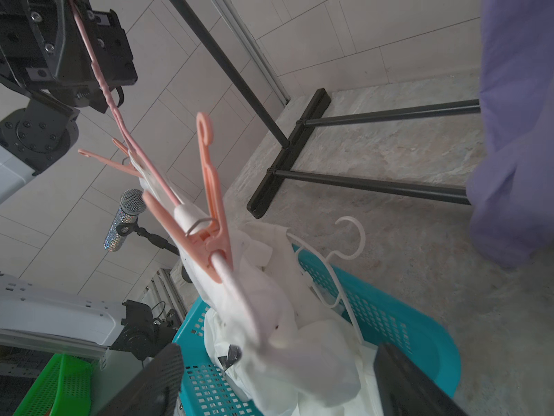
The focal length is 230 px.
depth check: pixel <27, 23> vs the glittery microphone seen at <127, 215>, which is farther -> The glittery microphone seen at <127, 215>
Which is further into the scene, pixel <274, 185> or pixel <455, 15>? -> Pixel <274, 185>
When you look at this photo, can you tell me which of the two, pixel <547, 61> or pixel <247, 197>, is positioned farther away from the camera that took it? -> Pixel <247, 197>
What distance separates pixel <215, 16> from the camera (metres)? -> 0.730 m
Give me the depth of pixel <176, 72>. (in metres) -> 0.709 m
